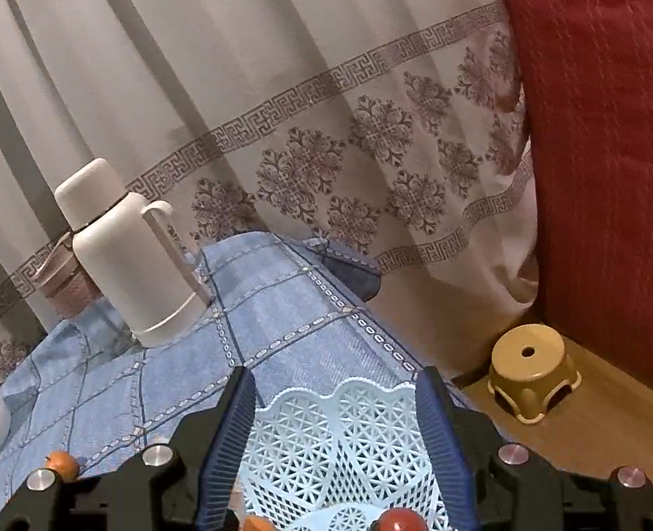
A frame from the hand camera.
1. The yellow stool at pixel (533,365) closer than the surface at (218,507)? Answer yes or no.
No
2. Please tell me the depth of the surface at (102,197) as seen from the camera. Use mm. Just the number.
446
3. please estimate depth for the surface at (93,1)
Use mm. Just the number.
535
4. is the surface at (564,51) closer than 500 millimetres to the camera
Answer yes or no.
No
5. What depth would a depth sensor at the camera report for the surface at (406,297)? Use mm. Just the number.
925
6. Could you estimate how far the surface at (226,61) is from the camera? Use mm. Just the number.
614
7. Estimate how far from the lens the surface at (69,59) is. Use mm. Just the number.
524
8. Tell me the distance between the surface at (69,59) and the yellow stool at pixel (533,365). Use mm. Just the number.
1185
